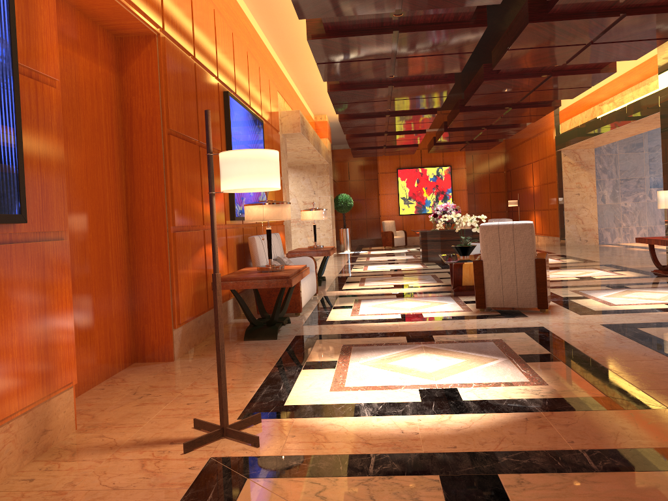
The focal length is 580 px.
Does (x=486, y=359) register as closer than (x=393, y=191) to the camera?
Yes

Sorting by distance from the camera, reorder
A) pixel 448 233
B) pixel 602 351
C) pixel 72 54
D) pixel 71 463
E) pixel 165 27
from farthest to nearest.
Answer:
pixel 448 233 > pixel 165 27 > pixel 602 351 > pixel 72 54 > pixel 71 463

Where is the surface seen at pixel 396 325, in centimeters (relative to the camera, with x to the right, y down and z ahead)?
(62, 97, 574)

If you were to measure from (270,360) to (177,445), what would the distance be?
1.71 metres

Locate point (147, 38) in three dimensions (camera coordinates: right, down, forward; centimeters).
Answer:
(-150, -152, 464)

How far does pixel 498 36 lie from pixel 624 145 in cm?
829

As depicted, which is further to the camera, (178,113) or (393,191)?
(393,191)

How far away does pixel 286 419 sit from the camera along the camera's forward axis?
124 inches

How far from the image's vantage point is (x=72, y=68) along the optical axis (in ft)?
13.0

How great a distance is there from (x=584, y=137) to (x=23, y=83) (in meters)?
14.0

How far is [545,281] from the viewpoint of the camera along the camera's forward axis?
19.5 ft

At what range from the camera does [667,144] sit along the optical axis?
1029 centimetres

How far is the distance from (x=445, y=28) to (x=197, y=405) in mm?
5320

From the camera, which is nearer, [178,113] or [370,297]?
[178,113]

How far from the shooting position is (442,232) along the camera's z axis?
12.8 meters

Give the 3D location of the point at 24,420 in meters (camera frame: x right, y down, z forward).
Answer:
(-1.45, 0.91, 2.71)

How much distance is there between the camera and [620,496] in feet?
6.98

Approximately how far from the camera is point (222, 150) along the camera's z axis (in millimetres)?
6333

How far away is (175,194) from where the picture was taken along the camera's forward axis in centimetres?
476

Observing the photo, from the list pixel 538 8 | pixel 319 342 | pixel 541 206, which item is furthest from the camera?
pixel 541 206

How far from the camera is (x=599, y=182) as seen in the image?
1648 centimetres

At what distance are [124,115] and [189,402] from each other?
2.41 metres

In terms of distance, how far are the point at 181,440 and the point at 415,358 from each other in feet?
6.55
